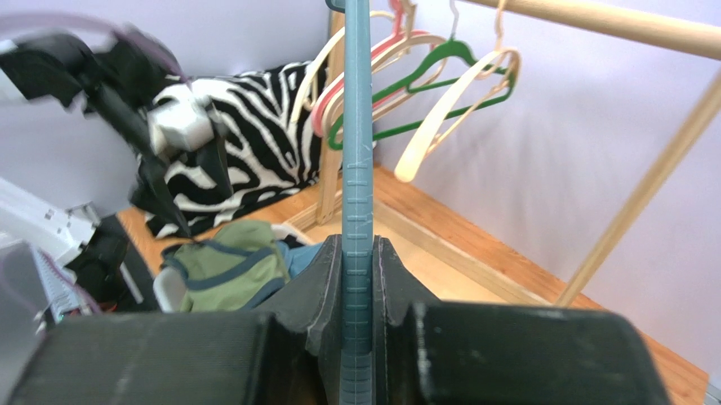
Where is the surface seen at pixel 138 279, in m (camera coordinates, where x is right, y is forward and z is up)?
(-0.439, 0.727, -0.159)

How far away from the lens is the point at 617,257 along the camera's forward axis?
73.7 centimetres

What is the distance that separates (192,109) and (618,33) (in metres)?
0.479

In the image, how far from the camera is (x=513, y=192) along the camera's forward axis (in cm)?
85.9

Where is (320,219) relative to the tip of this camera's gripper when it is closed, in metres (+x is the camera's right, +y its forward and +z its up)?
(-0.086, 0.751, -0.027)

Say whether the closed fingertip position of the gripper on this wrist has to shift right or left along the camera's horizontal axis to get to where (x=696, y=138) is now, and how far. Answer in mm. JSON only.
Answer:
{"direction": "right", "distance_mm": 362}

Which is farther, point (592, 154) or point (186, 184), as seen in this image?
point (186, 184)

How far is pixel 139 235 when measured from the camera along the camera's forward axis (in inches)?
32.28

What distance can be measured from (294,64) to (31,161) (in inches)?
25.65

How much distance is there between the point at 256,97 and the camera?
0.883 meters

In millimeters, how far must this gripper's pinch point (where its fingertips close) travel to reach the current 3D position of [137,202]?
431

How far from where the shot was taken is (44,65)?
0.395 m

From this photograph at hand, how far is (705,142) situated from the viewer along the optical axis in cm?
57.4

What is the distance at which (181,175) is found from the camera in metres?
0.815

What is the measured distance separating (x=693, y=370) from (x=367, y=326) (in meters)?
0.914

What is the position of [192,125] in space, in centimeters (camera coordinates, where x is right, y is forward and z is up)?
(-18.9, 42.0, 8.8)

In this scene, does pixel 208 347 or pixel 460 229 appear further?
pixel 460 229

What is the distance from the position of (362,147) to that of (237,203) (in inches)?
32.32

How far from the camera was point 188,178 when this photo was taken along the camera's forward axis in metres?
0.820

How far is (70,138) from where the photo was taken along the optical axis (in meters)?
0.782

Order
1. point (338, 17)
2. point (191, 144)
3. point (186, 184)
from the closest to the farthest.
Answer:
1. point (191, 144)
2. point (338, 17)
3. point (186, 184)

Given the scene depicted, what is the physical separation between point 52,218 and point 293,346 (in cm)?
69.6

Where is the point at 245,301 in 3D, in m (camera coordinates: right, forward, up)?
(-0.150, 0.492, -0.137)

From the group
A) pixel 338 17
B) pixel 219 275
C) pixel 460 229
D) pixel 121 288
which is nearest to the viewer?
pixel 219 275

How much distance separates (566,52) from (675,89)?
0.182 meters

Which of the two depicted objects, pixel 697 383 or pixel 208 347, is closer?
pixel 208 347

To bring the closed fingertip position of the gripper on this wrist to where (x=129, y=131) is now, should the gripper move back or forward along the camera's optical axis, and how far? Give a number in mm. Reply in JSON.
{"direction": "forward", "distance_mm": 291}
